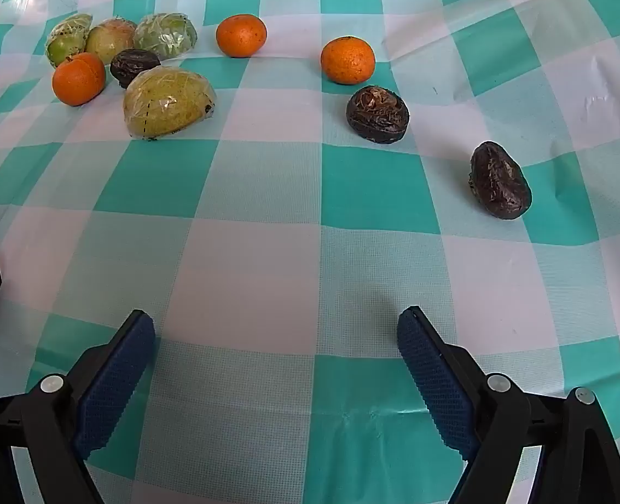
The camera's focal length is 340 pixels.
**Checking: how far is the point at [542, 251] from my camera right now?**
0.150 metres or so.

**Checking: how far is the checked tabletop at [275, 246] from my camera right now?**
0.142 metres or so.

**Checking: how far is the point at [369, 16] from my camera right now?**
0.244 metres or so.

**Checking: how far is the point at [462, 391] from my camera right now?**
0.072 metres or so.

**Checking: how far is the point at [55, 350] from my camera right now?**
0.105 metres or so.

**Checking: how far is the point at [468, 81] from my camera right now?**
0.199 metres or so.

